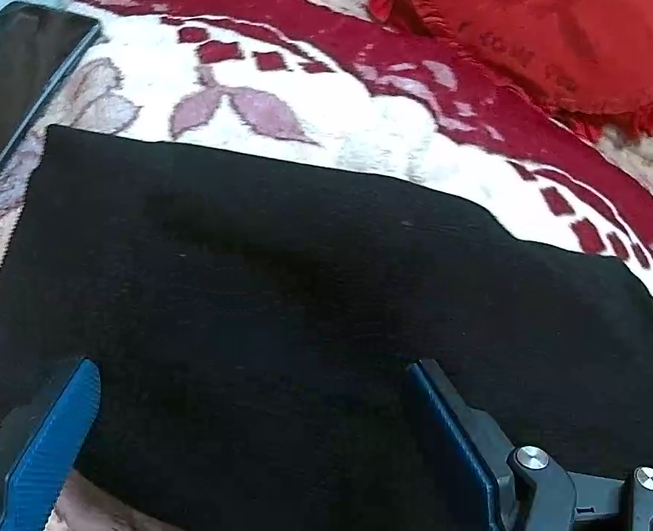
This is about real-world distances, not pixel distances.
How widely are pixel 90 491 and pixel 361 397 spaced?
112 mm

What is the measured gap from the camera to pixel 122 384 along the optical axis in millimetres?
122

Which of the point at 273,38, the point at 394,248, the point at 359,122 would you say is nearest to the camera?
the point at 394,248

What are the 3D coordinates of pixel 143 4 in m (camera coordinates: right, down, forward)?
(-0.131, -0.197, 0.282)

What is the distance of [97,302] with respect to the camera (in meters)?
0.13

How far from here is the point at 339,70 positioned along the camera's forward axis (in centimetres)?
26.6

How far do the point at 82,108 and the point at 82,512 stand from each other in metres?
0.19

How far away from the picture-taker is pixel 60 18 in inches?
8.74

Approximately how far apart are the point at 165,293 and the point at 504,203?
7.27 inches

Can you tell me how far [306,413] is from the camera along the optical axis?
118mm

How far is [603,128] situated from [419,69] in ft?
1.05

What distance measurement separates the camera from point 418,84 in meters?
0.26

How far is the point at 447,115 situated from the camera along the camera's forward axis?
26.7 cm

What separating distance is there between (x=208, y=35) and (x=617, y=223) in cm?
30.6

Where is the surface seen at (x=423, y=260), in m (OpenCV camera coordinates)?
(0.033, -0.001, 0.151)

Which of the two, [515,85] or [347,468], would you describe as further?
[515,85]

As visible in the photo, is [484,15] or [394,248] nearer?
[394,248]

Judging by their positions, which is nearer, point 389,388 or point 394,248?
point 389,388

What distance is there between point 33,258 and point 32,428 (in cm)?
8.8

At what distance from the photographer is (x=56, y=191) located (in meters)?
0.15

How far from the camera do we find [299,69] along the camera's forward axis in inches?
10.16

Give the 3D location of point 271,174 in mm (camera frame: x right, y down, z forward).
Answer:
(-19, -32, 157)

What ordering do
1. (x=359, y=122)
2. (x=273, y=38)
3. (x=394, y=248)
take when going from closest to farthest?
(x=394, y=248)
(x=359, y=122)
(x=273, y=38)
